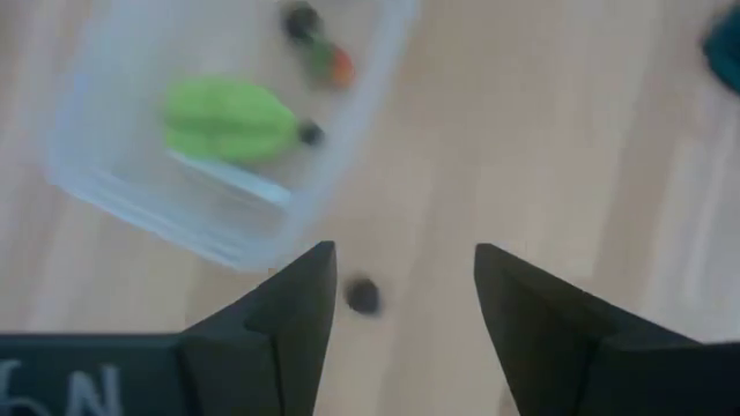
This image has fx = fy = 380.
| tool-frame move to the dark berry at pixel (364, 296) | left 1.4 centimeters, down 9.6 centimeters, forward 12.7 centimeters |
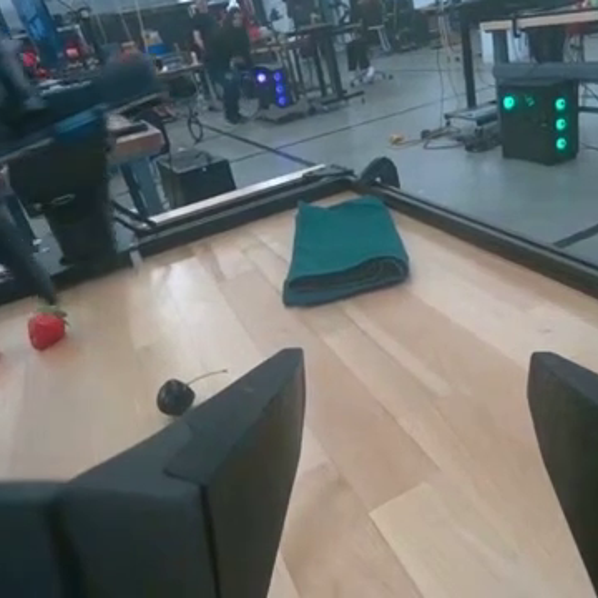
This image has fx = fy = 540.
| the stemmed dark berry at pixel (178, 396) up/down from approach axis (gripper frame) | down 14.6 centimeters |
